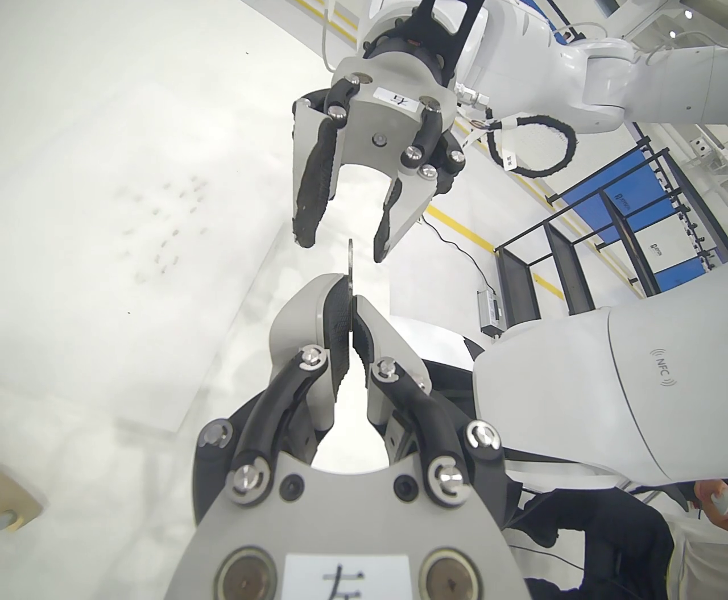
true distance the spot at column 95, row 358 to the spot at column 602, row 510 ... 124.7 cm.
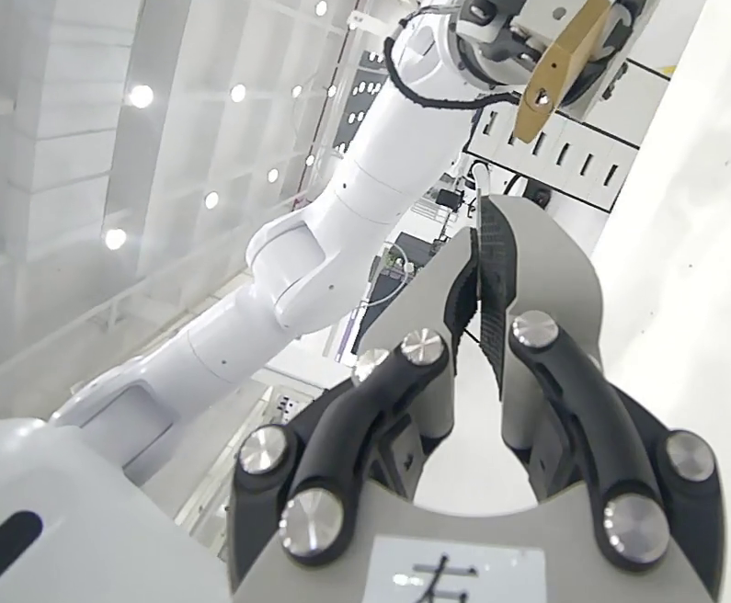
true distance the spot at column 203, row 80 to the spot at column 324, row 27 ... 214.6 cm.
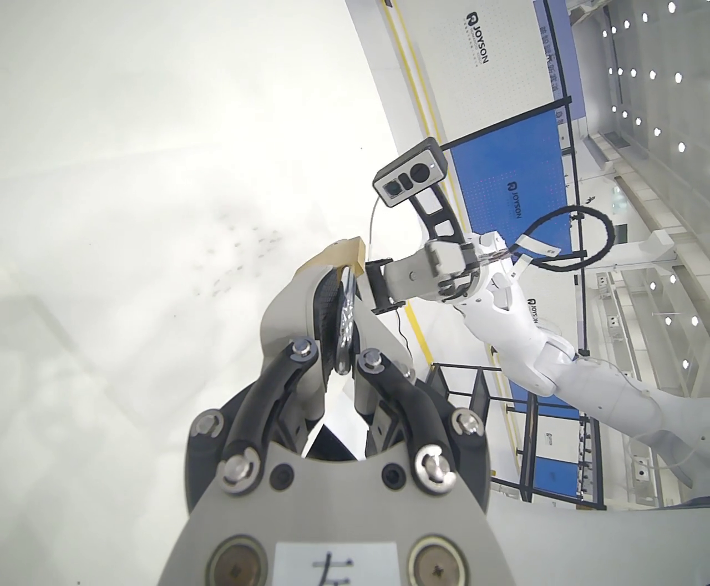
true distance the spot at column 478, row 209 to the spot at column 567, row 525 ... 275.1 cm.
